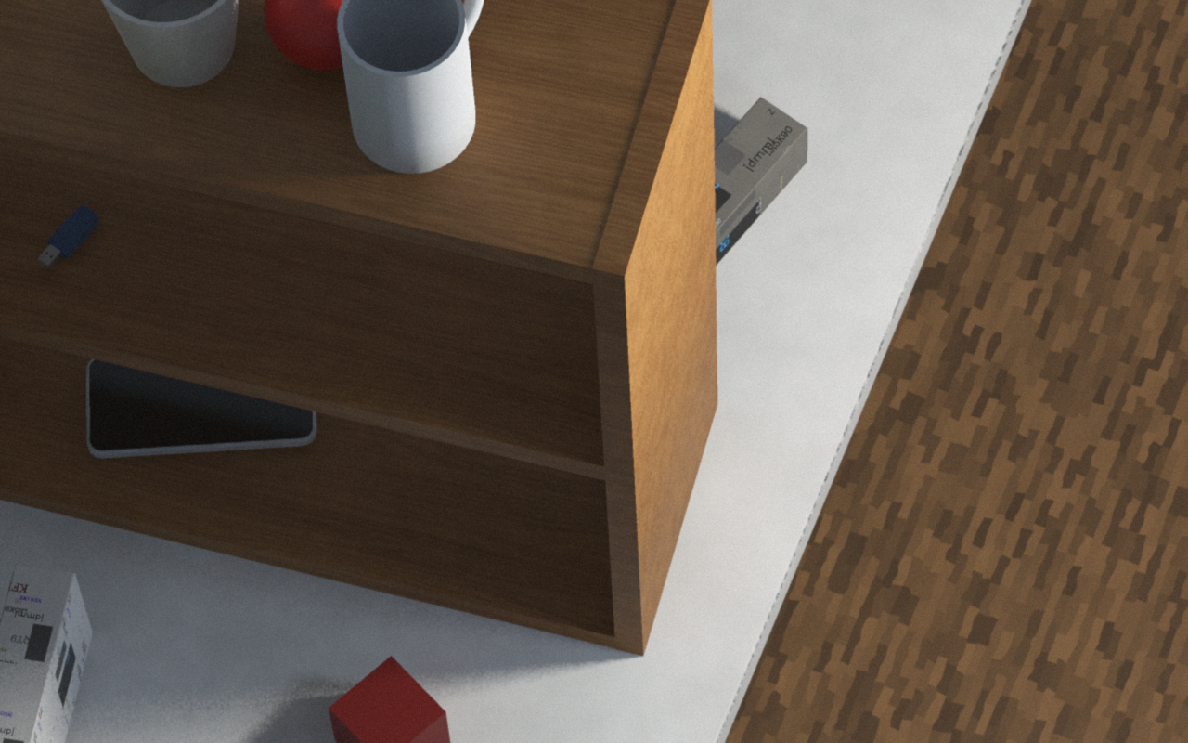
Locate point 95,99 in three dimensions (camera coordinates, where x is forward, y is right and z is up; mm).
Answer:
(2617, -266, 145)

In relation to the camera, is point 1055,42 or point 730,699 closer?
point 730,699

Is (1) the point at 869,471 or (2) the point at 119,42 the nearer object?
(2) the point at 119,42

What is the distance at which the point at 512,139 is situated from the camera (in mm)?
2599

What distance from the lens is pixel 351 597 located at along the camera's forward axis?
9.923 ft

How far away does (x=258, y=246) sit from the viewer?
2.846 metres

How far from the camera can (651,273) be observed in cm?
265.3

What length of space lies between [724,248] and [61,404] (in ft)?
1.409

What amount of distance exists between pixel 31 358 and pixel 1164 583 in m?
1.153

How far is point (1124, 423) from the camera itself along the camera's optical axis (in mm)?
3956

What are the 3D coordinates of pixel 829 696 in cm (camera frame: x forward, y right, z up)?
(385.6, 18.5, -25.5)

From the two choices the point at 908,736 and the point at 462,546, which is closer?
the point at 462,546

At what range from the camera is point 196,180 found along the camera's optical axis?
102.28 inches

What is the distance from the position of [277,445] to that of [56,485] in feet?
0.458

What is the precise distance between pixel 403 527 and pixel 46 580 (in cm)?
23.0

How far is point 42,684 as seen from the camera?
2906 mm

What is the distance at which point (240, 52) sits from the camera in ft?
8.622

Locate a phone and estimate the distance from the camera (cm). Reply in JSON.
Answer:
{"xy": [182, 416], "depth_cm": 305.5}
